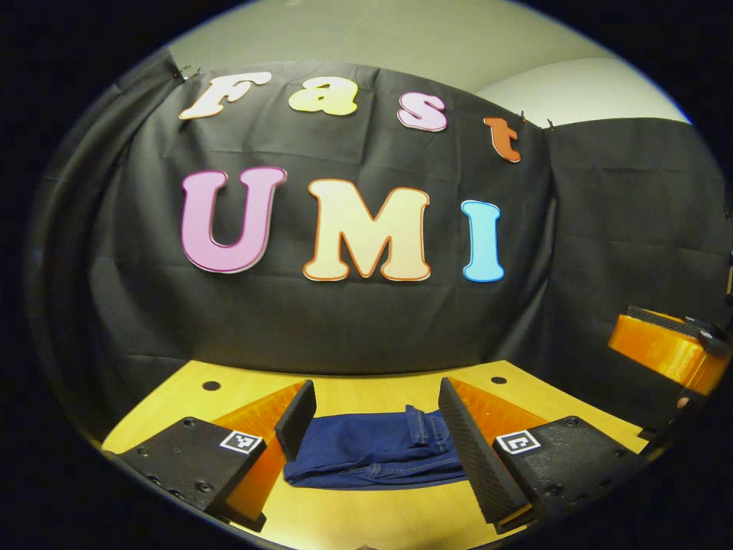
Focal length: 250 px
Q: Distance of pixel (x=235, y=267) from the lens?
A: 21.6 inches
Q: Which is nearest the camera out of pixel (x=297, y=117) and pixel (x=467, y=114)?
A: pixel (x=297, y=117)
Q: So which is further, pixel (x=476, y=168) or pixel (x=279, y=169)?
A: pixel (x=476, y=168)
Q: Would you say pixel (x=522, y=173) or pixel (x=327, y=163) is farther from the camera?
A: pixel (x=522, y=173)
